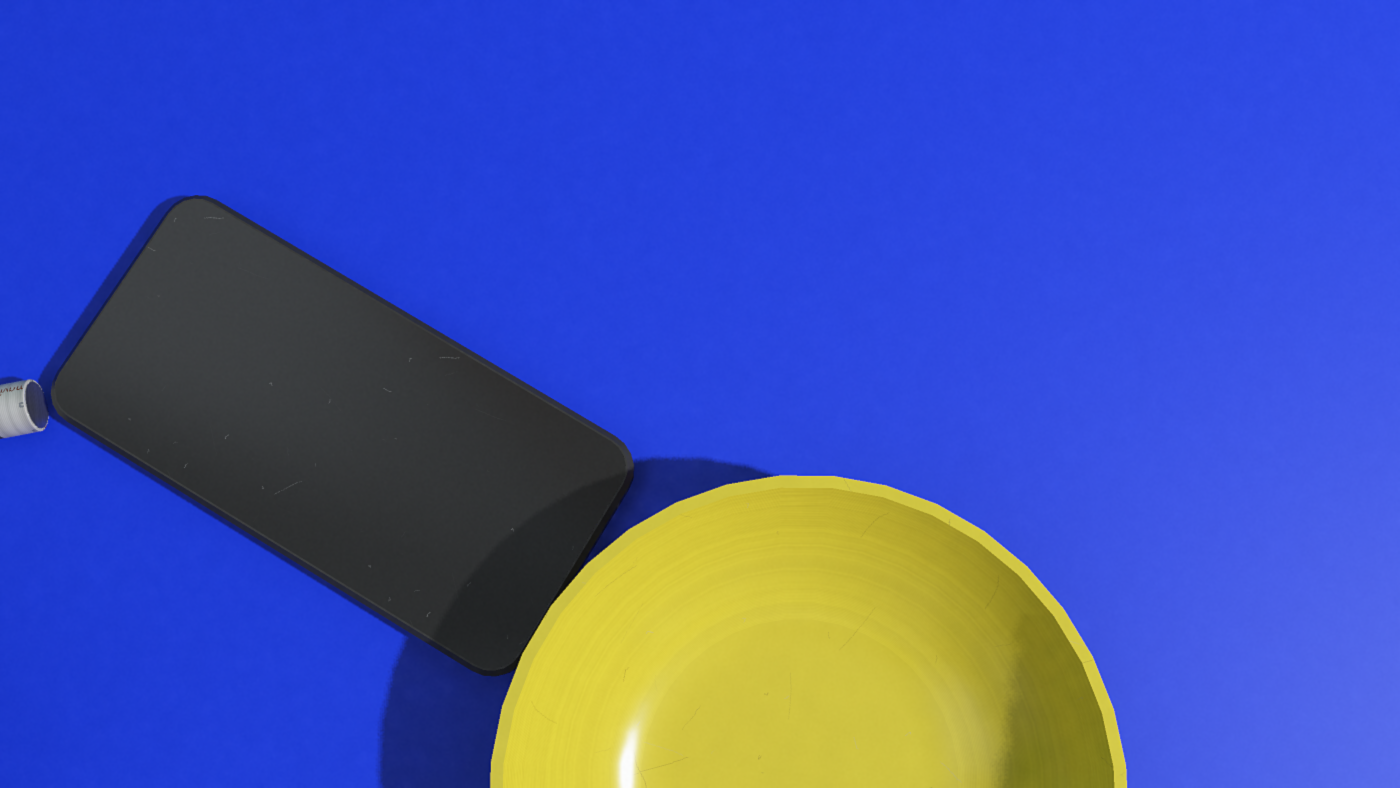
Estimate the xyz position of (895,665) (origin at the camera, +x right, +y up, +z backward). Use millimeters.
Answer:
(51, -71, -371)

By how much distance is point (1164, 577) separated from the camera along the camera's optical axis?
0.38 meters

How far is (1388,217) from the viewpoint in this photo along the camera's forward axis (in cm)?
39.6

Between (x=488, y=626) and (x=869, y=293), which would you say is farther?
(x=869, y=293)

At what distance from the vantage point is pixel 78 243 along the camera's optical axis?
0.40 meters

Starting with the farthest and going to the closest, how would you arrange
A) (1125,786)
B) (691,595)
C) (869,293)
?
1. (869,293)
2. (691,595)
3. (1125,786)

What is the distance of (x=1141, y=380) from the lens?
1.272ft

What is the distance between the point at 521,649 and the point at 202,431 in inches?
4.09

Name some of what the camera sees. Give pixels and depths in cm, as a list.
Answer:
- phone (344, 433): 37.7 cm

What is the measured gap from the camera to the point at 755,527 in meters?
0.36

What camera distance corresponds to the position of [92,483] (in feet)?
1.26

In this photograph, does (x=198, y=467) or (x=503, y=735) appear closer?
(x=503, y=735)

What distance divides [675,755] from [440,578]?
0.08m

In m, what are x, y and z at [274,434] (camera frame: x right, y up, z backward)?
(-0.114, -0.011, -0.377)

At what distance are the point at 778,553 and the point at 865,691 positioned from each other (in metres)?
0.04

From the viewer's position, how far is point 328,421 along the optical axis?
37.8 cm

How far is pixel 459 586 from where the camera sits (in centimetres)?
37.0

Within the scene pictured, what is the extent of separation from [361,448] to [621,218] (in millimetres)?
95
